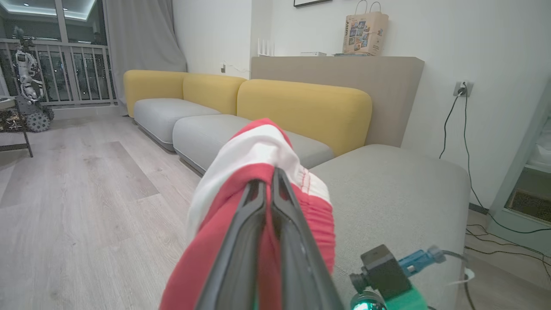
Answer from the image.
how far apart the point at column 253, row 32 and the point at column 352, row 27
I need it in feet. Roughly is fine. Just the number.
4
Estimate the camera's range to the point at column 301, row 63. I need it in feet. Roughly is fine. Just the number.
6
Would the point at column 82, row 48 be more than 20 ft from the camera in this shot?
No
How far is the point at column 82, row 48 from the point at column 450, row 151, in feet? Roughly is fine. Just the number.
15
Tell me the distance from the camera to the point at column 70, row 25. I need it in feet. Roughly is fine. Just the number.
9
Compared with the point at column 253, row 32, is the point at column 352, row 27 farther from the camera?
No
